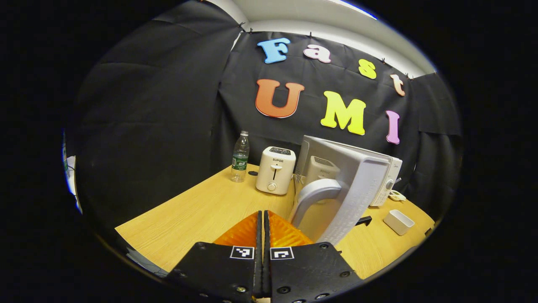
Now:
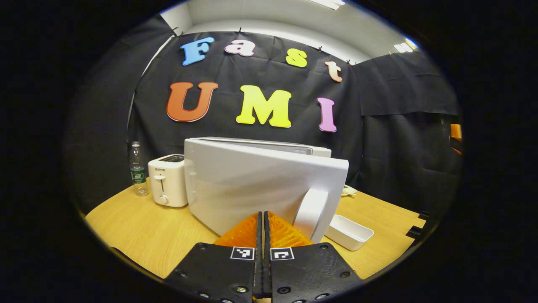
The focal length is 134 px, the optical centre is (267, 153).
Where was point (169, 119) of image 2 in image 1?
[258, 113]
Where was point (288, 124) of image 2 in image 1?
[362, 132]
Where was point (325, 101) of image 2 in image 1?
[392, 114]
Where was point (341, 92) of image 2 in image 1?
[404, 107]
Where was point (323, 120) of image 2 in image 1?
[390, 132]
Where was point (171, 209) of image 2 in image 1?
[272, 196]
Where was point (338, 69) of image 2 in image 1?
[400, 82]
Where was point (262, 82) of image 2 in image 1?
[341, 90]
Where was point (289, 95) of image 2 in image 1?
[364, 105]
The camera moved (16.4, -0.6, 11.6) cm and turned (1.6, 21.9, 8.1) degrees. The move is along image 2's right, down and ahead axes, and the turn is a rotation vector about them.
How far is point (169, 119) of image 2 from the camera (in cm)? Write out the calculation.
Same point in image 1: (258, 113)
Lens distortion: too large to triangulate
Depth by eye ≈ 57.0 cm
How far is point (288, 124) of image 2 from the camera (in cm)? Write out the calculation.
Same point in image 1: (362, 132)
Lens distortion: too large to triangulate
Depth by eye ≈ 78.2 cm
